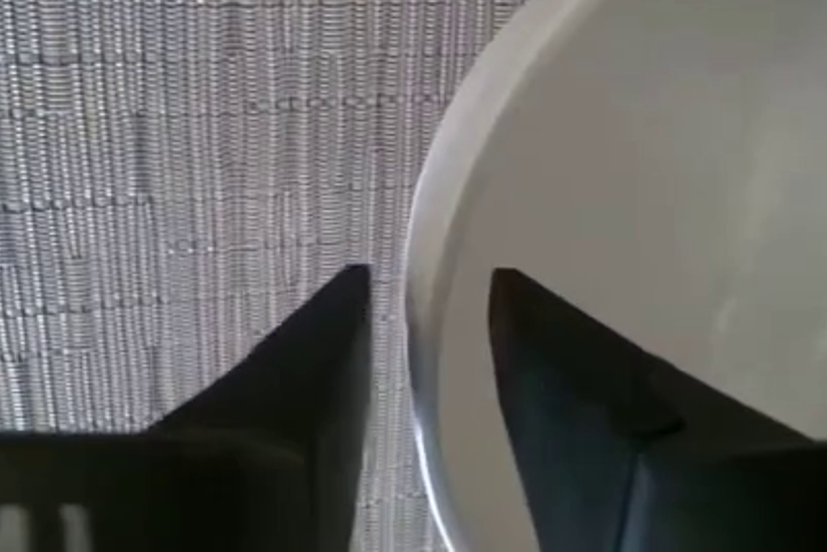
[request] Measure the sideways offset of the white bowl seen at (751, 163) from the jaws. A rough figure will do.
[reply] 3 inches to the right to line up with the white bowl seen at (751, 163).
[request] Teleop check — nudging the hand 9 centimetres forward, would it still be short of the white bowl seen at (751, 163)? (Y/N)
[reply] N
